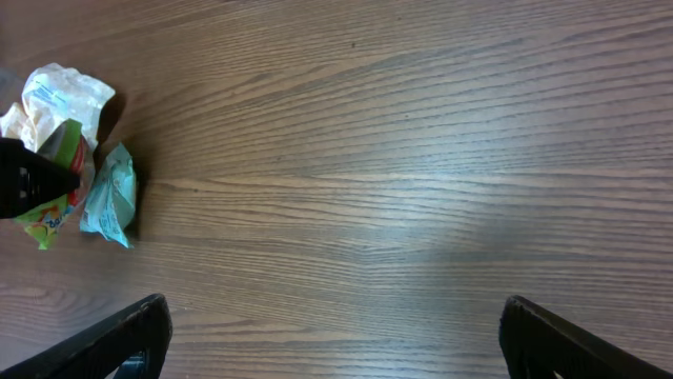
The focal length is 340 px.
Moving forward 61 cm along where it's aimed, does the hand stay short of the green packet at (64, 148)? no
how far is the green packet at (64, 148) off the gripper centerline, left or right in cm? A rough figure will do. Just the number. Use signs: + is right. -29
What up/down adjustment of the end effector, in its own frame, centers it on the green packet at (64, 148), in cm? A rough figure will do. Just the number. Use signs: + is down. 4
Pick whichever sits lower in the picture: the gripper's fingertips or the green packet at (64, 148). the gripper's fingertips
